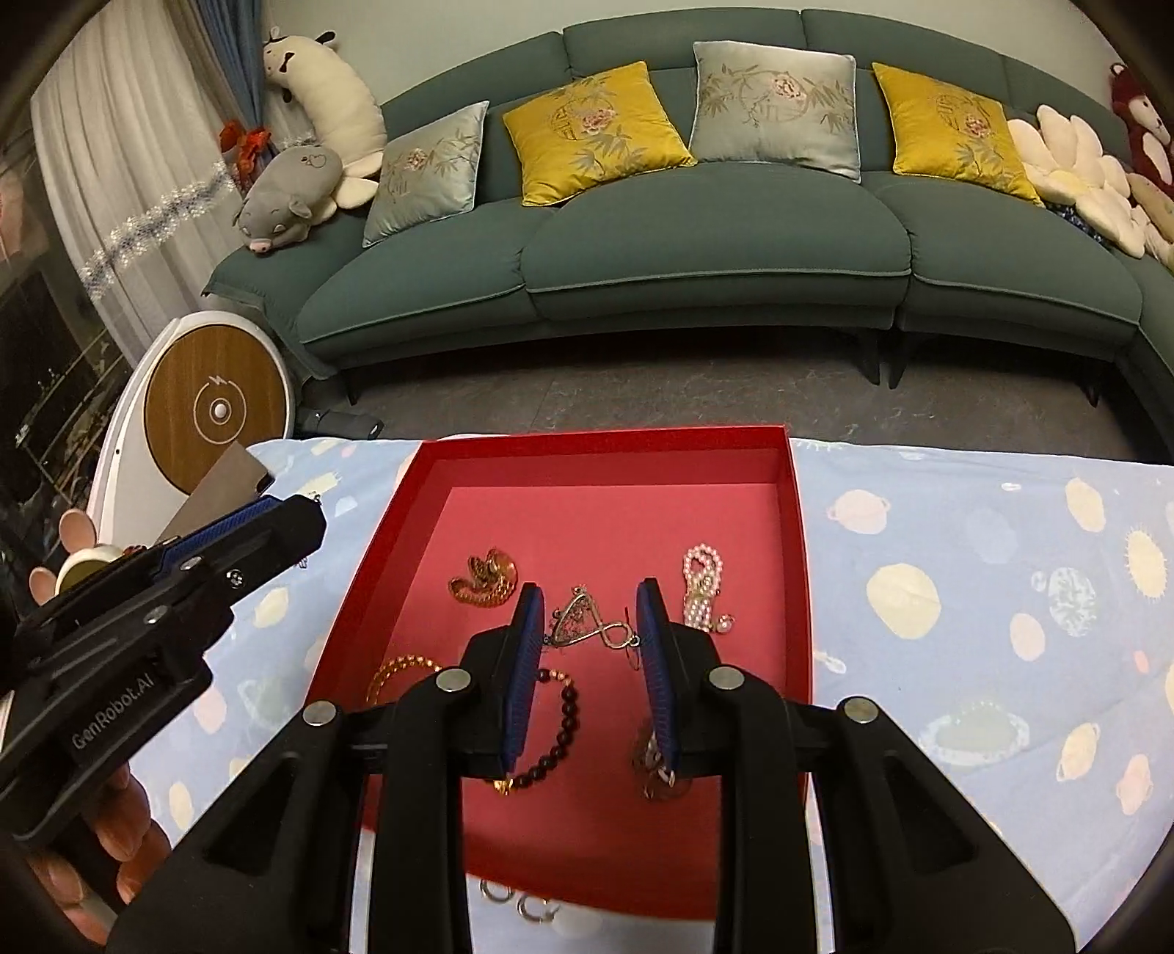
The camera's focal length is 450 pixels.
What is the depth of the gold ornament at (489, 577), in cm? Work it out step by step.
True size ≈ 3.9 cm
Edges: (467, 604), (508, 555)
Apparent size = √((508 - 467)² + (604 - 555)²) = 64 px
Depth = focal length × true size / apparent size = 450 × 3.9 / 64 = 27.4 cm
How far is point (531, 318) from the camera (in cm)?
85.2
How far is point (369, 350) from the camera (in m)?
1.014
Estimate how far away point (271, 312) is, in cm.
96.8
